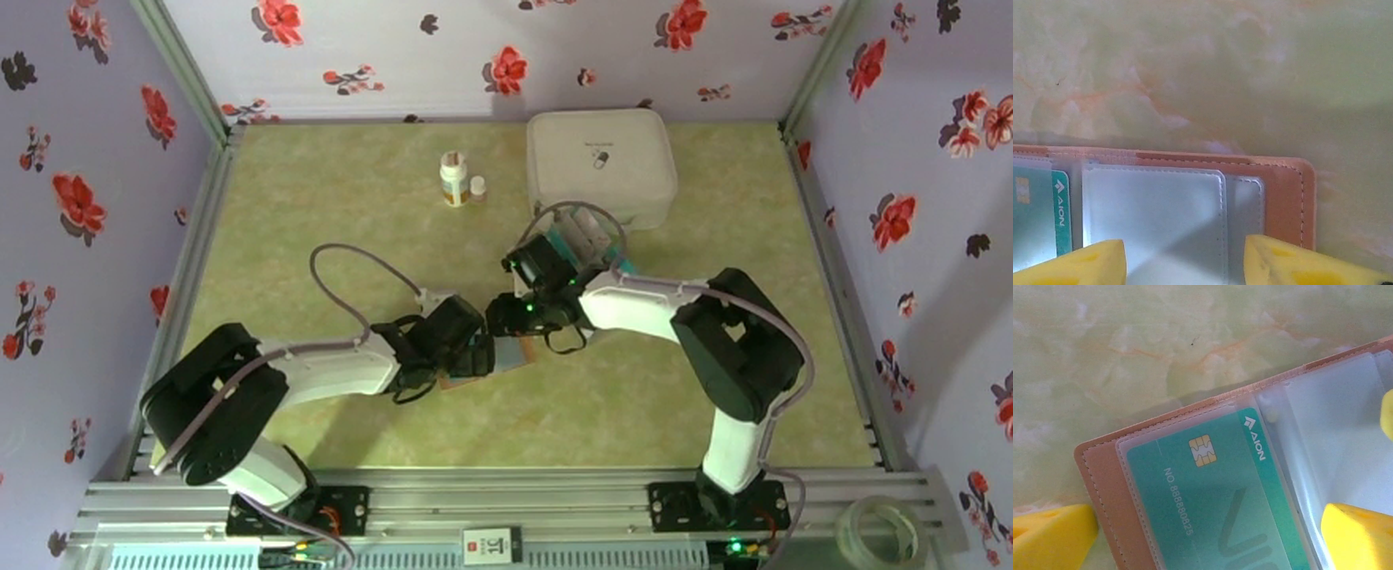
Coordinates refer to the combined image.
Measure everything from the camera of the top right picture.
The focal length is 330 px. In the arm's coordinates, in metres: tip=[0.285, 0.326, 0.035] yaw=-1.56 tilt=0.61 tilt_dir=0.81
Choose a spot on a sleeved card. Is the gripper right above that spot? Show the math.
Sleeved card: pixel (1061, 207)
Going straight down, the gripper lands at: (1205, 234)
Gap right in the picture ≈ -0.059 m
Gap up in the picture ≈ 0.004 m
Picture right, in the arm's axes = (cos(yaw), sin(yaw)) = (cos(-1.56), sin(-1.56)) = (0.011, -1.000)
Picture up, in the arm's axes = (-sin(yaw), cos(yaw)) = (1.000, 0.011)
Move = gap right · picture right + gap up · picture up = -0.059 · (0.011, -1.000) + 0.004 · (1.000, 0.011) = (0.003, 0.059) m
Target = tip + move = (0.285, 0.326) + (0.003, 0.059) = (0.288, 0.385) m
Length of the move = √(0.003² + 0.059²) = 0.059 m
Lined up (within 0.02 m)? 0.059 ≥ 0.02, so no
